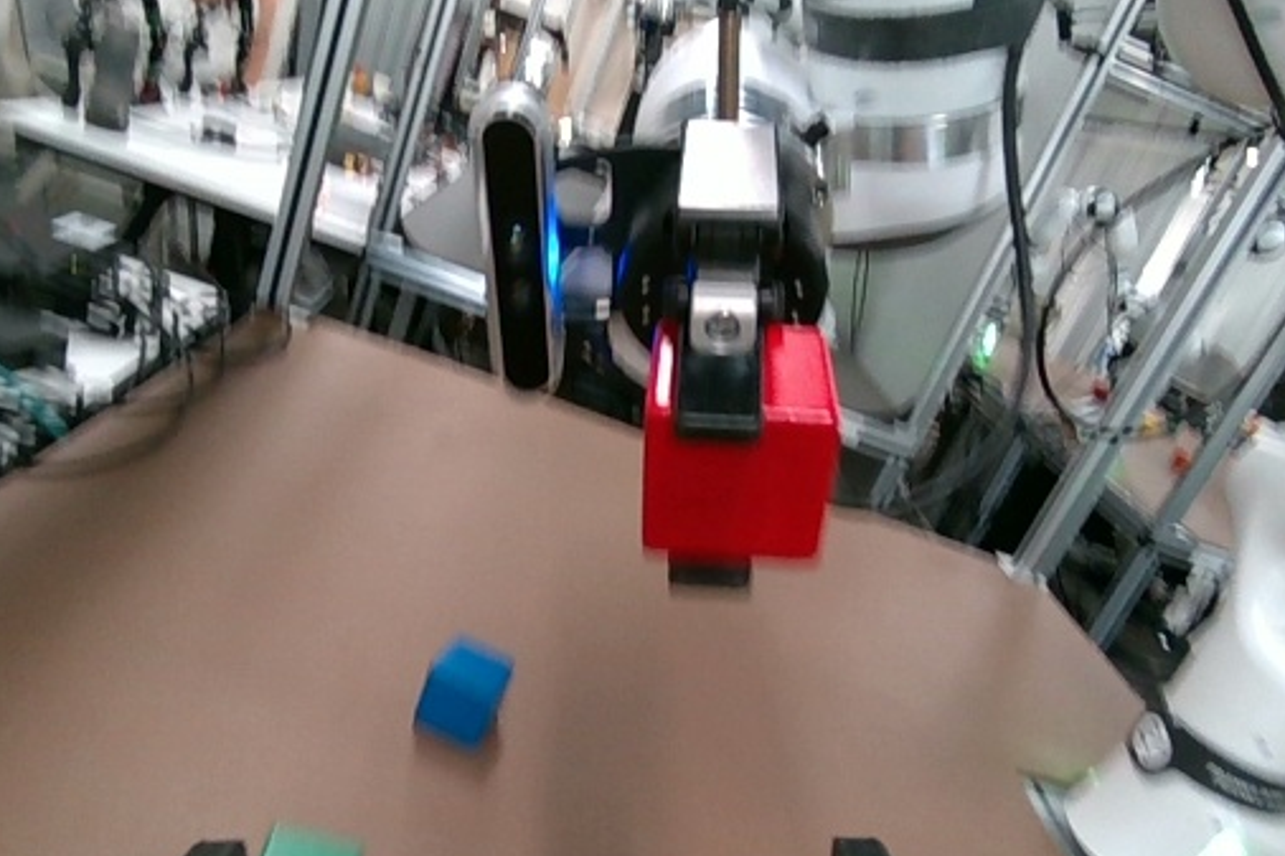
To make the blue cube at x=471, y=679's bounding box enclose the red block at x=725, y=504 as well, do you extend it on the right or left side?
Right
Trimming the image from the bottom edge upward, which of the red block at x=725, y=504 or the blue cube at x=471, y=679 stays visible longer?
The red block
On the horizontal interval spanning the centers of the red block at x=725, y=504 and the blue cube at x=471, y=679, which end, left or right, is the red block at x=725, y=504 at?
Right
